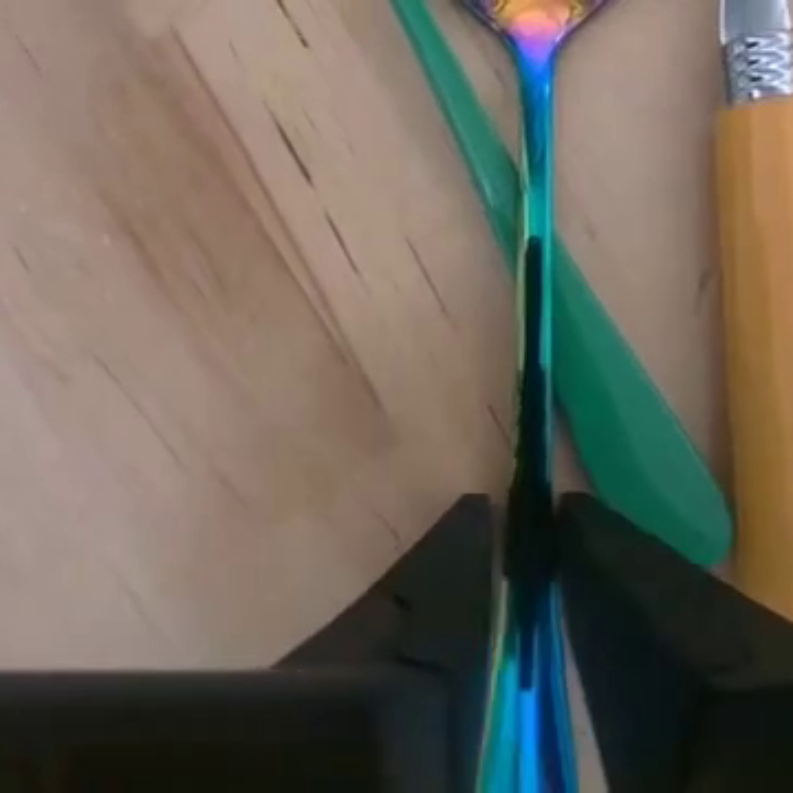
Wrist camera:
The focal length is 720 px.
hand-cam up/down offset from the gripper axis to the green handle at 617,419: Up 22 mm.
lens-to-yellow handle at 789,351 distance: 85 mm.
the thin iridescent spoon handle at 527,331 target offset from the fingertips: Left 3 mm / up 32 mm / back 7 mm.
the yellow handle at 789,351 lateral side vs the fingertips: Right.
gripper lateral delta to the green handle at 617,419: Right 9 mm.
